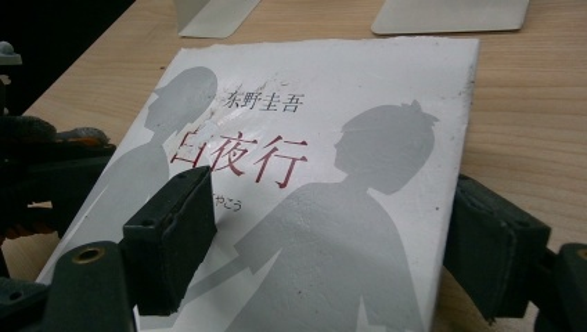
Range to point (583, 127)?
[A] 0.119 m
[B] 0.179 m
A
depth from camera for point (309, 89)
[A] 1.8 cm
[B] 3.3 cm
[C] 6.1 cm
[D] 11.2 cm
D
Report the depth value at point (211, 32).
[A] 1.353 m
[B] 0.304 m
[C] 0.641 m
B
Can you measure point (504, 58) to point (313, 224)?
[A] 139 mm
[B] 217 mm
A
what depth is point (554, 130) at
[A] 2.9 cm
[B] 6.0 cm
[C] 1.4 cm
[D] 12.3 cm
D
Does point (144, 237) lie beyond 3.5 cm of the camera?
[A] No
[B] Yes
B
